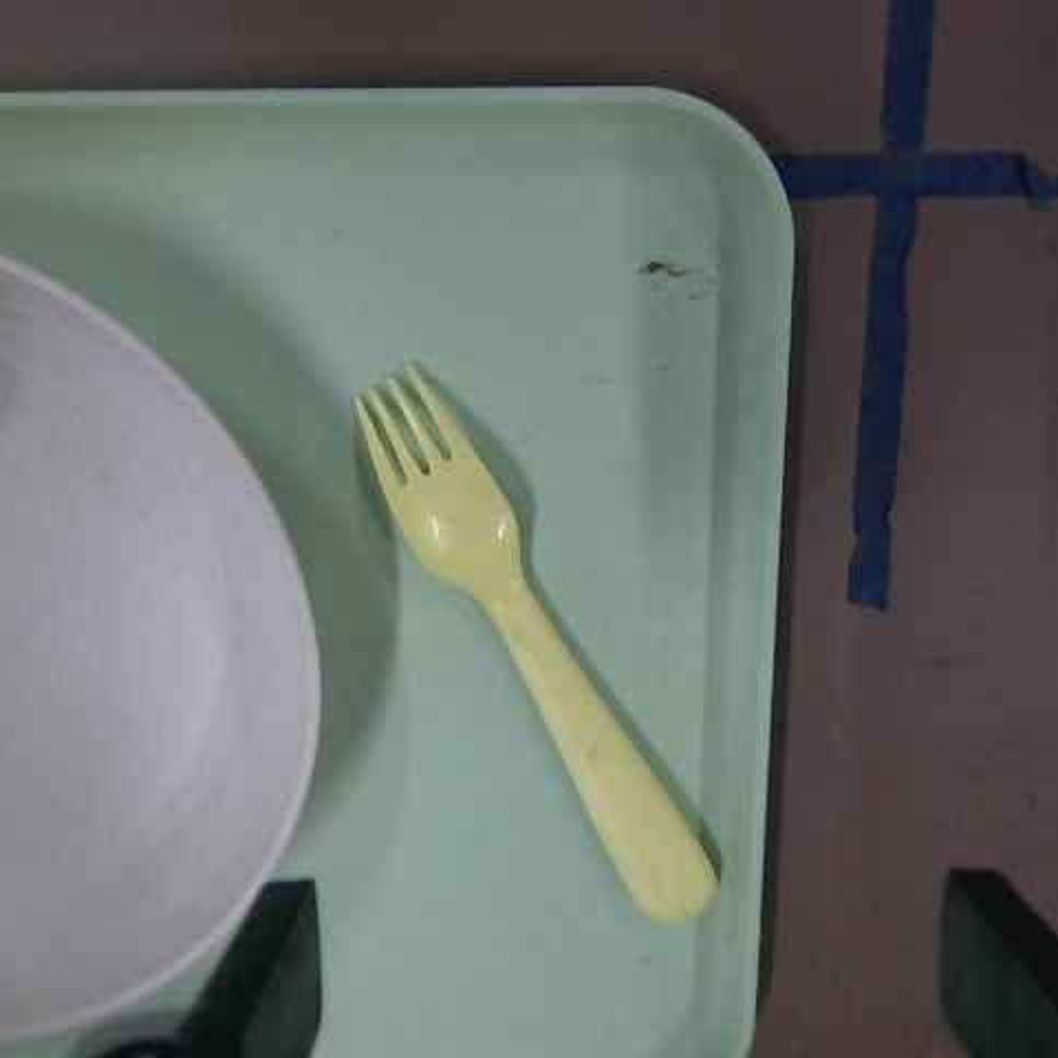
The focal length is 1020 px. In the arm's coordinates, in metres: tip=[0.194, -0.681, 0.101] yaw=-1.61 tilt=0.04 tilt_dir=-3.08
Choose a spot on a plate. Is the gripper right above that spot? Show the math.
Plate: at (120, 671)
Spot straight below the gripper: (598, 707)
Error right in the picture ~ -0.119 m
Error up in the picture ~ 0.013 m
Picture right, in the arm's axes = (cos(yaw), sin(yaw)) = (cos(-1.61), sin(-1.61)) = (-0.039, -0.999)
Picture up, in the arm's axes = (-sin(yaw), cos(yaw)) = (0.999, -0.039)
Move = error right * picture right + error up * picture up = -0.119 * (-0.039, -0.999) + 0.013 * (0.999, -0.039) = (0.018, 0.118) m
Goal = tip + move = (0.194, -0.681) + (0.018, 0.118) = (0.212, -0.563) m
Distance to move = sqrt(0.018**2 + 0.118**2) = 0.119 m
Lined up (within 0.02 m)? 0.119 >= 0.02, so no
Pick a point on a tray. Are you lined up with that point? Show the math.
Tray: at (576, 252)
Spot straight below the gripper: (598, 707)
Error right in the picture ~ -0.003 m
Error up in the picture ~ 0.110 m
Picture right, in the arm's axes = (cos(yaw), sin(yaw)) = (cos(-1.61), sin(-1.61)) = (-0.039, -0.999)
Picture up, in the arm's axes = (-sin(yaw), cos(yaw)) = (0.999, -0.039)
Move = error right * picture right + error up * picture up = -0.003 * (-0.039, -0.999) + 0.110 * (0.999, -0.039) = (0.110, -0.001) m
Goal = tip + move = (0.194, -0.681) + (0.110, -0.001) = (0.304, -0.682) m
Distance to move = sqrt(0.110**2 + (-0.001)**2) = 0.110 m
Lined up (within 0.02 m)? 0.110 >= 0.02, so no
